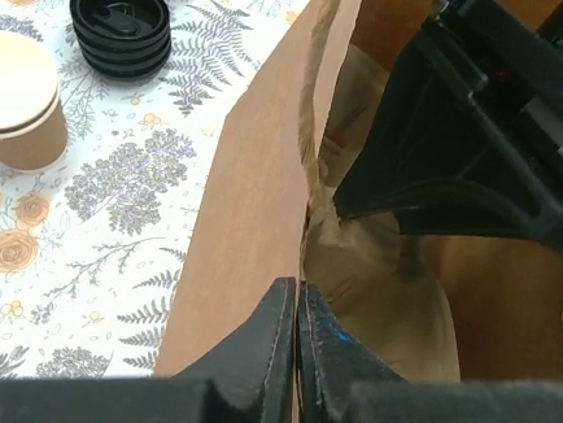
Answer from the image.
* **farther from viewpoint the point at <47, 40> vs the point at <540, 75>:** The point at <47, 40>
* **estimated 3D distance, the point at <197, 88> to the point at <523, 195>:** 46 centimeters
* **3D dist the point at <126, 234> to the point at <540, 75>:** 41 centimeters
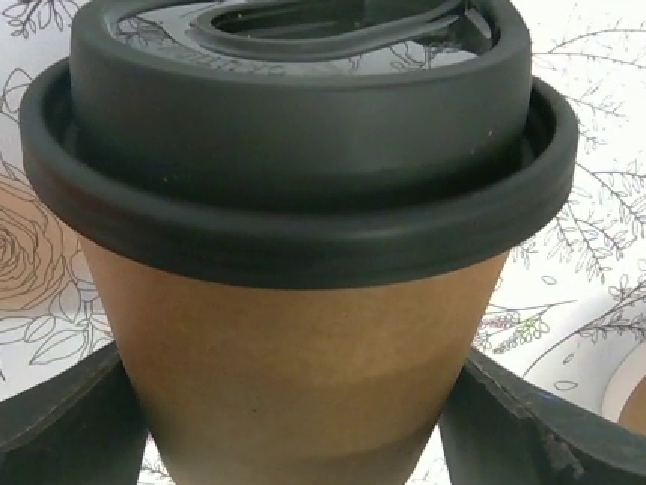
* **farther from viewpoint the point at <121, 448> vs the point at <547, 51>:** The point at <547, 51>
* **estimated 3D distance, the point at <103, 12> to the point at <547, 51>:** 11 centimeters
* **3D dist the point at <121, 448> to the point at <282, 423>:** 4 centimeters
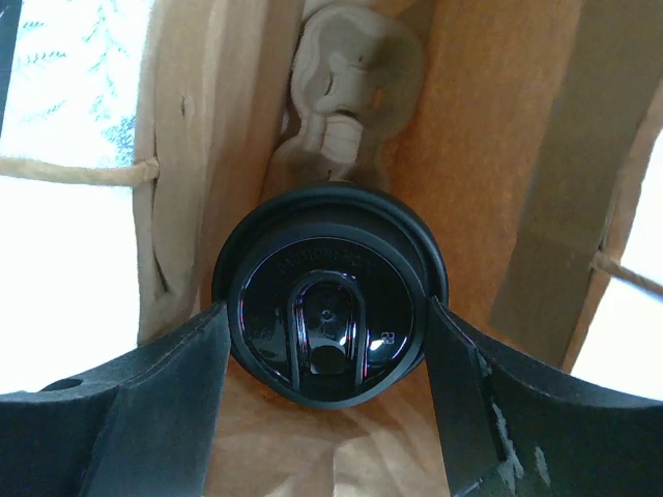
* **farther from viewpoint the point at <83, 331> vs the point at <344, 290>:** The point at <83, 331>
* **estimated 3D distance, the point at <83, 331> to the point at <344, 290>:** 32 centimeters
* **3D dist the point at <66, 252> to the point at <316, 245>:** 28 centimeters
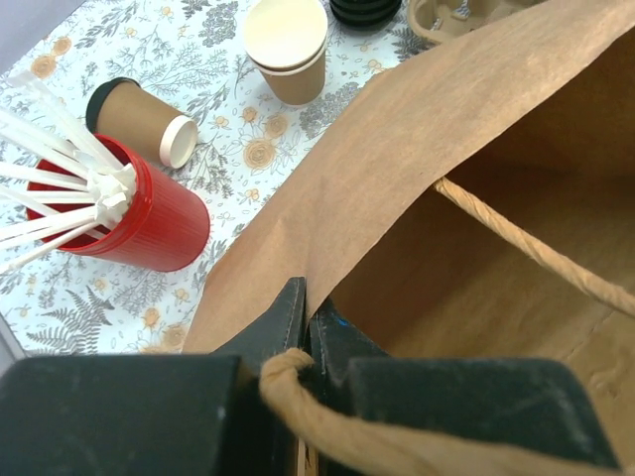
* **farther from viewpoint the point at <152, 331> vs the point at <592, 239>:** The point at <152, 331>
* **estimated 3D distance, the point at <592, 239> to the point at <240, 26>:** 49 centimeters
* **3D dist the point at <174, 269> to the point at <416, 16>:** 40 centimeters
